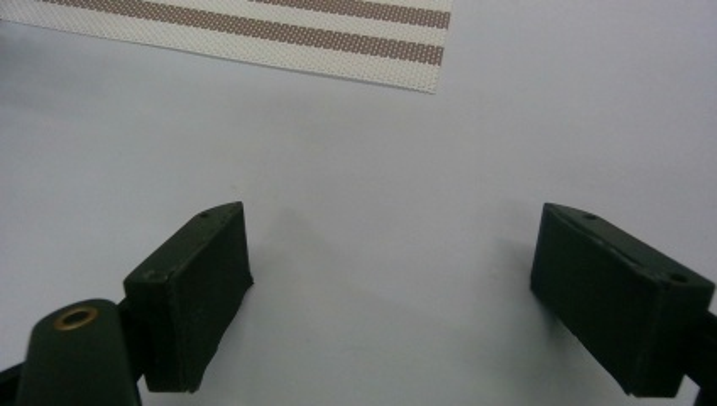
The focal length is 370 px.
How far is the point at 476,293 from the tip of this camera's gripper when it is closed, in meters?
0.035

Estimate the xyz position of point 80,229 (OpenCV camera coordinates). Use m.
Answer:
(-0.097, 0.009, 0.128)

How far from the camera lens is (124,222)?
12.8 cm

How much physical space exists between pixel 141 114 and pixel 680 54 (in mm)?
238

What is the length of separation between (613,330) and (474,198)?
68 millimetres

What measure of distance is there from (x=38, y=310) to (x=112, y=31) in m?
0.133

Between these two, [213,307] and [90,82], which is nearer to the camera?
[213,307]

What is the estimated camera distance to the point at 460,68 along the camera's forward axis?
0.161 metres

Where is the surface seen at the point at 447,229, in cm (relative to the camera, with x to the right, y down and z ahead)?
(3.1, 0.9, 12.7)

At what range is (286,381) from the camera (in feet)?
0.340

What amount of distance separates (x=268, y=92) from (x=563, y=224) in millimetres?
122

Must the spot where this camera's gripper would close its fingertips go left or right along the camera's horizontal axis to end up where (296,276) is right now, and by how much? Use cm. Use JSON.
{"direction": "left", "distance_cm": 2.8}

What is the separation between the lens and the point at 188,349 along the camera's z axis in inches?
2.63

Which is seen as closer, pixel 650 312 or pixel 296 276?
pixel 650 312

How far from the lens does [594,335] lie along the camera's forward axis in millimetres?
76

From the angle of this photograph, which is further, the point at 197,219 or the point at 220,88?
the point at 220,88

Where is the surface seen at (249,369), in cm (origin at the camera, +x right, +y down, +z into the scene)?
(-3.0, 4.6, 10.2)

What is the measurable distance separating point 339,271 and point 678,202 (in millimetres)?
124

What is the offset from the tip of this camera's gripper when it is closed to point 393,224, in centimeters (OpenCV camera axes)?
(0.4, -0.1, 1.5)

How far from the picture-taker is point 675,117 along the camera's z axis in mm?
149

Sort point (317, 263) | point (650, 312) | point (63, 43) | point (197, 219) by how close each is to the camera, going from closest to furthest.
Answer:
point (650, 312) → point (197, 219) → point (317, 263) → point (63, 43)

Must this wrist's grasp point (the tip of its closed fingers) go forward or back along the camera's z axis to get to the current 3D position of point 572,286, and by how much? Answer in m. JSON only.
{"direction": "back", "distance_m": 0.030}

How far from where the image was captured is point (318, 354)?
107 millimetres

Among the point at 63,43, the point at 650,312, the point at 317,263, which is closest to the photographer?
the point at 650,312

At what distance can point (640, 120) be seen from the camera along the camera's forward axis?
148 millimetres

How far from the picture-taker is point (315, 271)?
0.392 feet
